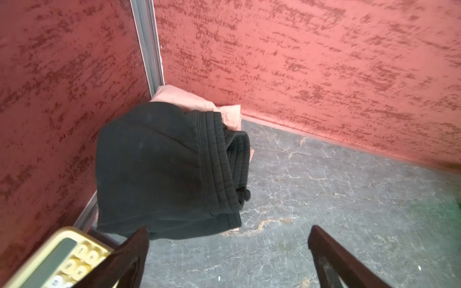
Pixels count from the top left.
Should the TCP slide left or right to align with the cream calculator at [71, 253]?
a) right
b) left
b
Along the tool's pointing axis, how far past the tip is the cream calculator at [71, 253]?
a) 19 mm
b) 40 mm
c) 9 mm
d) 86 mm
d
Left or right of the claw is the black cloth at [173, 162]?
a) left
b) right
a
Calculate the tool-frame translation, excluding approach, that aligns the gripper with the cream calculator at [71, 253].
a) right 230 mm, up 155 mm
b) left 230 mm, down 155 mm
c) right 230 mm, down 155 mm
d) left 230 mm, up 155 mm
b
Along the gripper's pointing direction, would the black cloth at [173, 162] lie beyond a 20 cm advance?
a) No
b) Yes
a
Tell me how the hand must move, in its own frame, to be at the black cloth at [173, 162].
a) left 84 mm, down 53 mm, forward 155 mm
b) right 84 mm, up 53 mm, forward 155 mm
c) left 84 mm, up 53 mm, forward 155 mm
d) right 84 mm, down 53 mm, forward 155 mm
a
